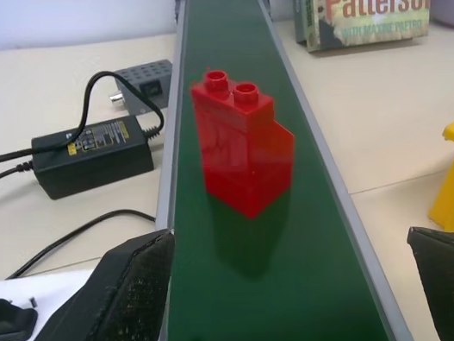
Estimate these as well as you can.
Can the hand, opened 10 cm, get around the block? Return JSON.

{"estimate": true}

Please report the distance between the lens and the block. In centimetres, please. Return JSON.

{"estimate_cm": 14.3}

